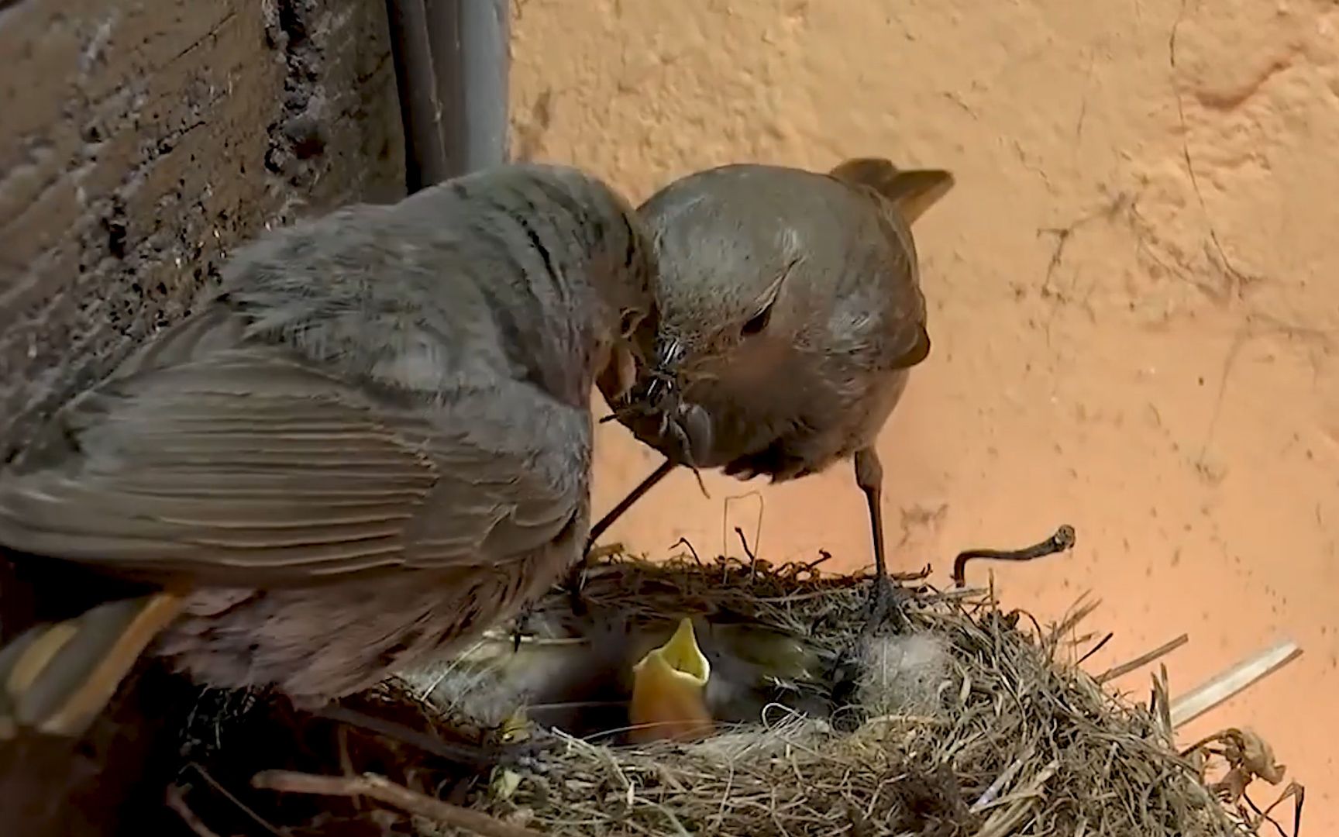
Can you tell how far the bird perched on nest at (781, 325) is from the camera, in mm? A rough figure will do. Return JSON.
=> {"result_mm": 370}
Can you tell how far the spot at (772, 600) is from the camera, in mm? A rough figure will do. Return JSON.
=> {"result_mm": 397}
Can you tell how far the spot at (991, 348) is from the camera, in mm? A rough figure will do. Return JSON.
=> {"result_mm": 429}
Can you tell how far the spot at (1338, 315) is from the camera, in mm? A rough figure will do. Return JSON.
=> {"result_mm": 415}
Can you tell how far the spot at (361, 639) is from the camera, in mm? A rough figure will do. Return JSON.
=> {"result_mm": 301}
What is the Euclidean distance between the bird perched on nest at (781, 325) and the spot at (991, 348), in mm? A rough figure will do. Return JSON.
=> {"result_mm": 70}
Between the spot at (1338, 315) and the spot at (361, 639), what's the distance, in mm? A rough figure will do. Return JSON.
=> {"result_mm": 189}
